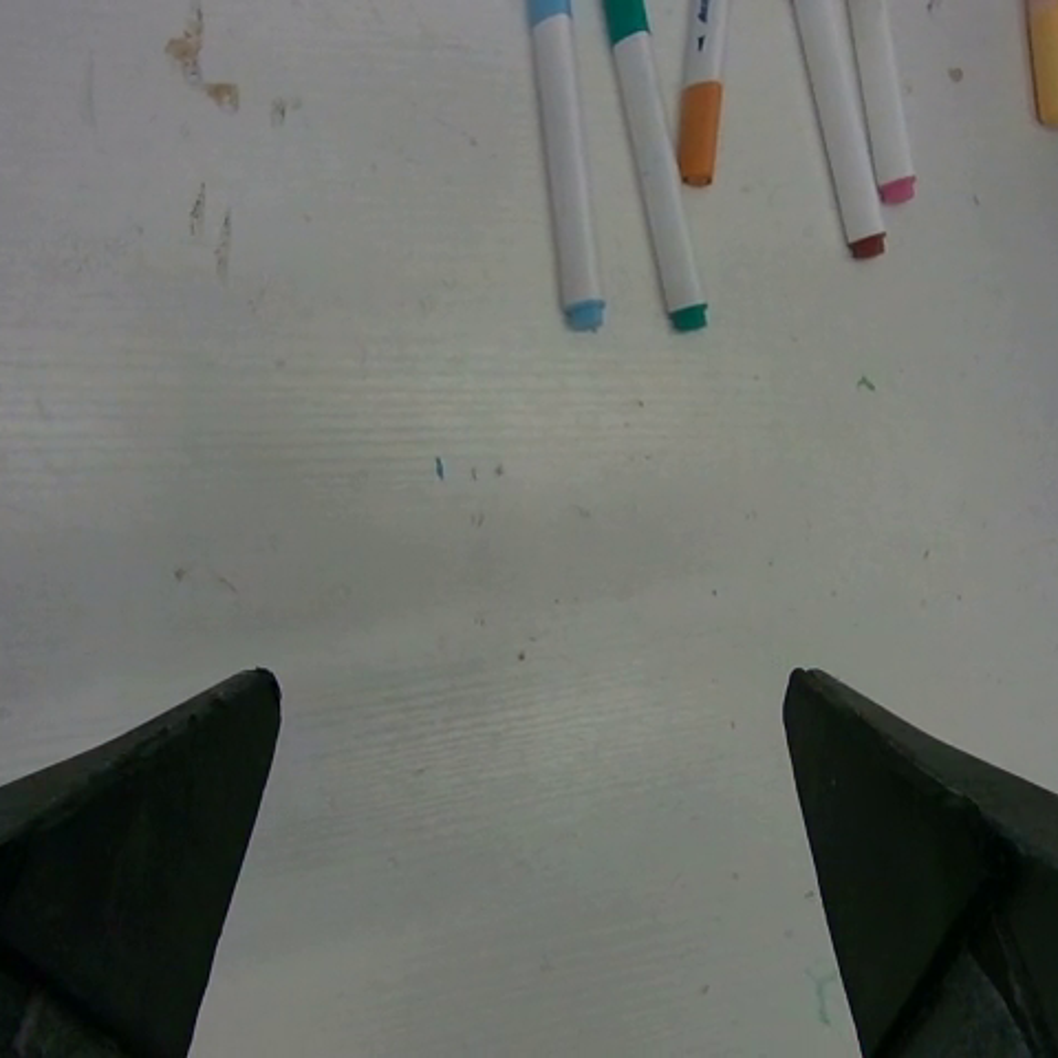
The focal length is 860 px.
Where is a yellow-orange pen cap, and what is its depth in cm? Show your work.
Pixel: (699, 120)
Opposite edges: (694, 183), (703, 82)
Apparent size = √((703 - 694)² + (183 - 82)²) = 101 px
Physical size ≈ 3.3 cm
Depth = focal length · physical size / apparent size = 860 · 3.3 / 101 = 28.1 cm
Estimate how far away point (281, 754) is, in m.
0.247
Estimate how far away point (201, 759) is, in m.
0.115
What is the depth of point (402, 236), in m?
0.253
